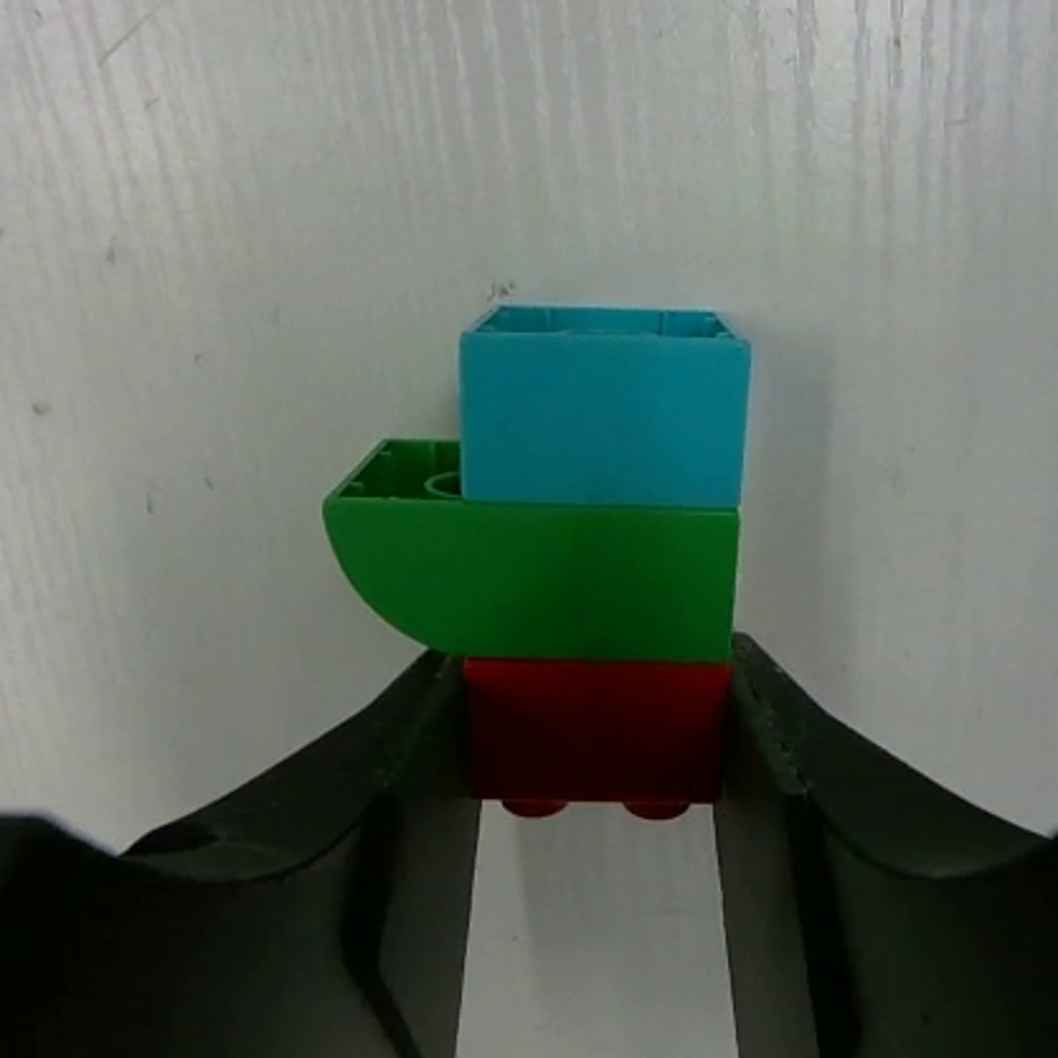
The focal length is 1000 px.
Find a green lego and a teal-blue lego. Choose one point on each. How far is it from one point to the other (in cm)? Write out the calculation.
Green lego: pixel (493, 579), depth ≈ 11.5 cm
Teal-blue lego: pixel (594, 407), depth ≈ 10.9 cm
Gap across the image ≈ 2.2 cm
Depth gap = 11.5 - 10.9 = 0.6 cm
Total distance = √(gap across the image² + depth gap²) = √(2.2² + 0.6²) = 2.3 cm
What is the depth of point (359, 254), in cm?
13.4
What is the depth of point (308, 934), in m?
0.06
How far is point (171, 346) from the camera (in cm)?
13.8
